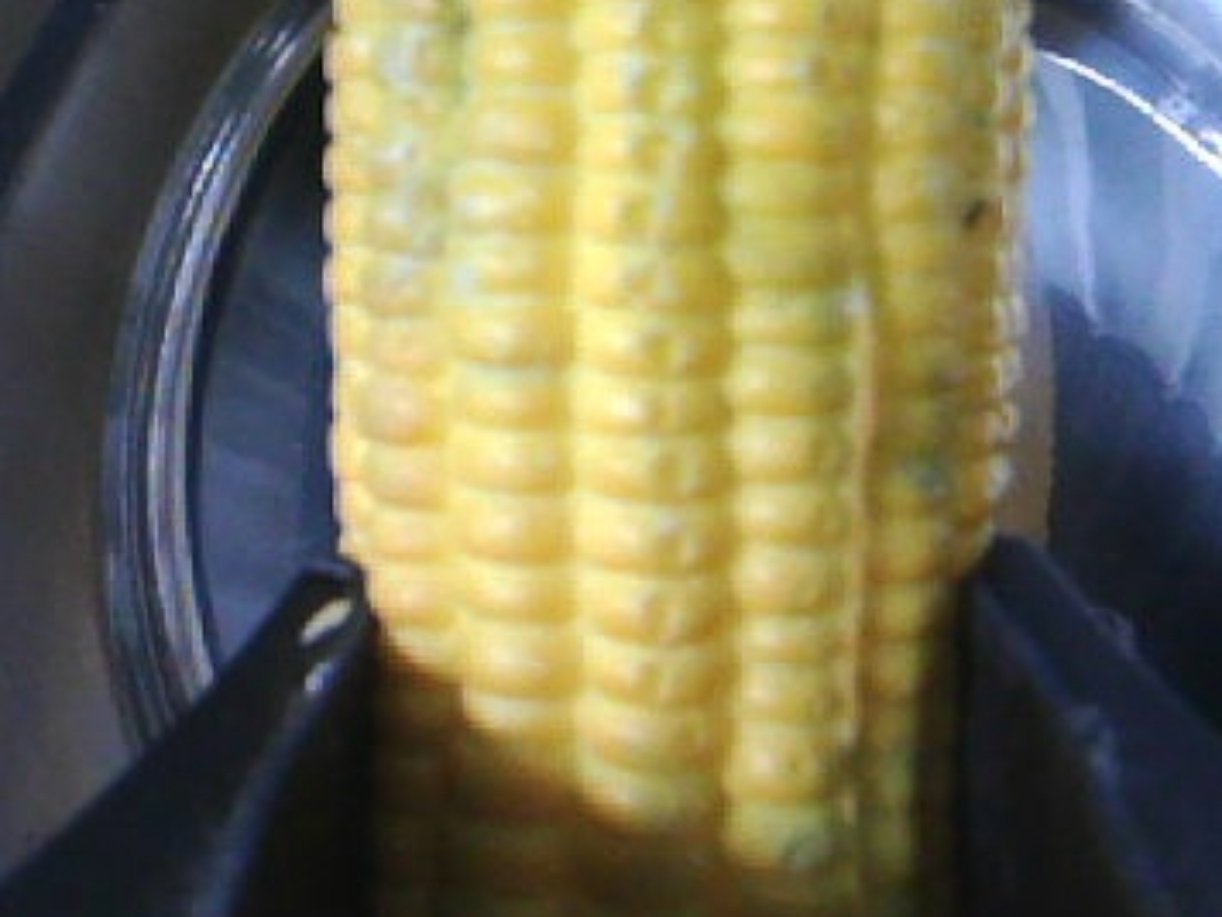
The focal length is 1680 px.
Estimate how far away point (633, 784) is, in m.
0.095
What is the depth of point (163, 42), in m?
0.213
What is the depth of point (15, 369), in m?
0.204
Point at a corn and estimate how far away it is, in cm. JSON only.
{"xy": [681, 42], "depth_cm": 9.3}
